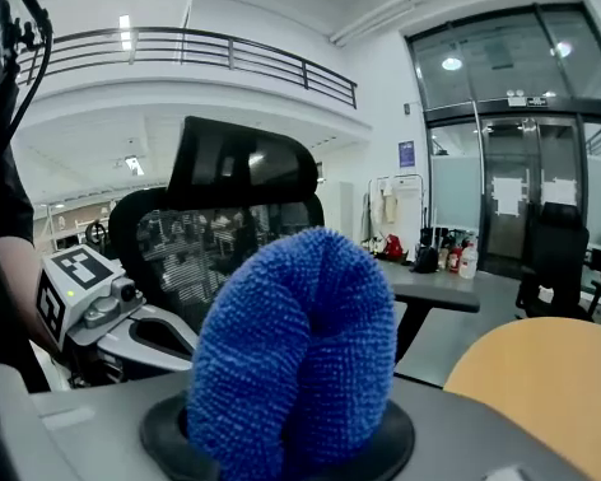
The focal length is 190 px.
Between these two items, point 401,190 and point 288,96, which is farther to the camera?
point 401,190

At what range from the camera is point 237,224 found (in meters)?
0.390

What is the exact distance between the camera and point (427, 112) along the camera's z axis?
2836 mm

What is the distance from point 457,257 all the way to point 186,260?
3489 mm

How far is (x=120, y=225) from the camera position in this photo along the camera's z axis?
0.215 meters

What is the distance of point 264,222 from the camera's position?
43.9 cm

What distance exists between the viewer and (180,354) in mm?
138

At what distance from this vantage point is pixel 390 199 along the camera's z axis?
3.213 m

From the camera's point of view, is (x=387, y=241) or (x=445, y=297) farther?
(x=387, y=241)

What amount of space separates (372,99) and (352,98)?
0.405m

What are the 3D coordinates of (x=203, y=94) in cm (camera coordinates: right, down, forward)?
(-103.7, -167.4, 176.9)

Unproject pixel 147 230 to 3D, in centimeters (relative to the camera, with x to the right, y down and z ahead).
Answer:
(-24.0, -2.1, 25.2)

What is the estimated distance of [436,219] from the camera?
10.223 ft

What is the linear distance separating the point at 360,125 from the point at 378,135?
38.5cm

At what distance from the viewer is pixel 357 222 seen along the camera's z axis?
413.7 centimetres

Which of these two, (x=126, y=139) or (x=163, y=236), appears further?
(x=126, y=139)

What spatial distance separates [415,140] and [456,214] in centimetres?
140.1
